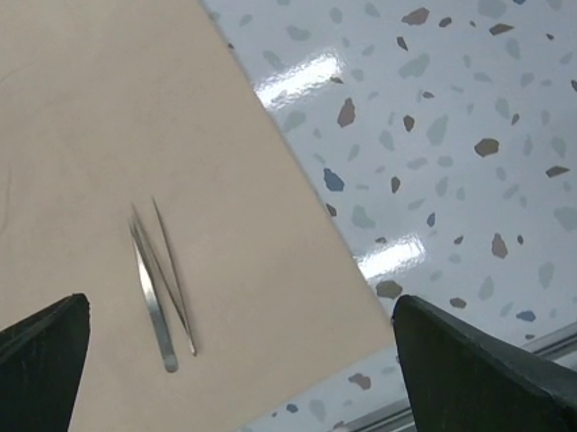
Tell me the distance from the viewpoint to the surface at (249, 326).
About 42.9 centimetres from the camera.
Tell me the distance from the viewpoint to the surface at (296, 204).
About 42.5 centimetres from the camera.
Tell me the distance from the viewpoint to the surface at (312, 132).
About 42.3 centimetres from the camera.
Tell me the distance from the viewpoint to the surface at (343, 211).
About 42.9 centimetres from the camera.
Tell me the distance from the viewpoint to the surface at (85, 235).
About 41.4 centimetres from the camera.
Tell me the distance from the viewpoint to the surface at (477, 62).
About 42.8 centimetres from the camera.
